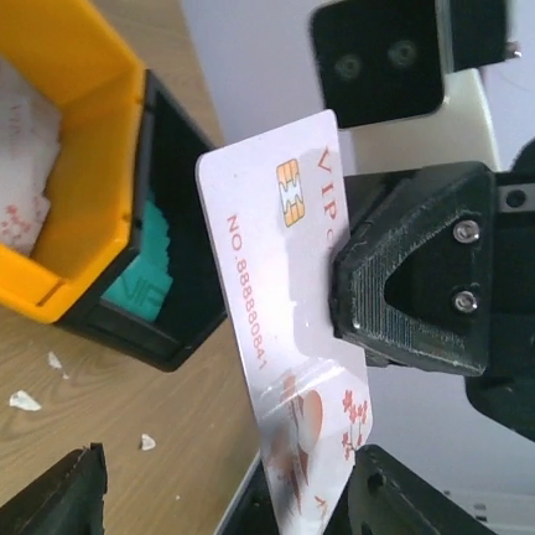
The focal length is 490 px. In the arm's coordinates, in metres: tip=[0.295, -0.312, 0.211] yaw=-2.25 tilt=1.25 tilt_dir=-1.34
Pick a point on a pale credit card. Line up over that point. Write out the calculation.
Pale credit card: pixel (271, 188)
Spot straight below the gripper: (226, 476)
Gap right in the image: about -0.021 m, ignoring height (the point only appears right of the landing spot because of the viewpoint)
Gap up in the image: about 0.047 m
Image right, in the arm's axes = (cos(yaw), sin(yaw)) = (cos(-2.25), sin(-2.25)) = (-0.628, -0.778)
Image up, in the arm's axes = (-sin(yaw), cos(yaw)) = (0.778, -0.628)
Move = gap right * image right + gap up * image up = -0.021 * (-0.628, -0.778) + 0.047 * (0.778, -0.628) = (0.050, -0.013) m
Goal = tip + move = (0.295, -0.312) + (0.050, -0.013) = (0.345, -0.325) m
Length of the move = sqrt(0.050^2 + (-0.013)^2) = 0.052 m
Lined up before moving (within 0.02 m)? 0.052 >= 0.02, so no
